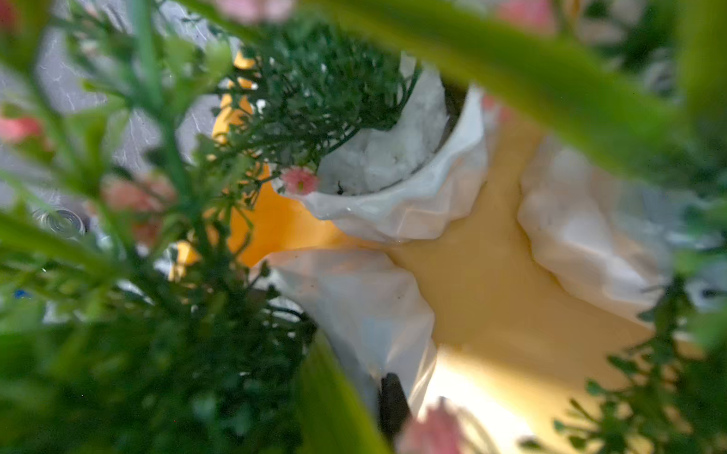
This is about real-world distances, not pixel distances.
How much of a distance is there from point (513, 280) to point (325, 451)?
12.5cm

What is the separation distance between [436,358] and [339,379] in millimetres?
100

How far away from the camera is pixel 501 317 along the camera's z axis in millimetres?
159

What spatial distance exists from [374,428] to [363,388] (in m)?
0.024

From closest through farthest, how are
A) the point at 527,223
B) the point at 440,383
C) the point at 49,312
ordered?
1. the point at 49,312
2. the point at 527,223
3. the point at 440,383

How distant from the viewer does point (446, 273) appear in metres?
0.169

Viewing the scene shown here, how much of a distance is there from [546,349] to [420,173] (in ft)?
0.355

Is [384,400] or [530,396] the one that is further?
[530,396]

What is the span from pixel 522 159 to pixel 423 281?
0.262 feet

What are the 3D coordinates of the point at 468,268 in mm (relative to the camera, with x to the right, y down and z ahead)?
(56, 20, 166)

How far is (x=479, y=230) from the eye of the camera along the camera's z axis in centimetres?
16.5

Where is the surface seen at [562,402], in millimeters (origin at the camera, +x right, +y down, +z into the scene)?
(94, 77, 149)

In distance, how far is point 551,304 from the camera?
0.499 ft

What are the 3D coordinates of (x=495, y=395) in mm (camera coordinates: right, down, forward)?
(66, 78, 158)

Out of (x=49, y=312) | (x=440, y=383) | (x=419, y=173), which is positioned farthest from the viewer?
(x=440, y=383)

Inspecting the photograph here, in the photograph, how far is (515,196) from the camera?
160 millimetres

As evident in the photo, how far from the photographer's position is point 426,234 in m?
0.151

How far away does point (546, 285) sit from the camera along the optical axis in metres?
0.153

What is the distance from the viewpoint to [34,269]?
2.66 inches

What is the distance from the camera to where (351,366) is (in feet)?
0.319

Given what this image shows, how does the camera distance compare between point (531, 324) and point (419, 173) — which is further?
point (531, 324)

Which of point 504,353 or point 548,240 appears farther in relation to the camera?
point 504,353
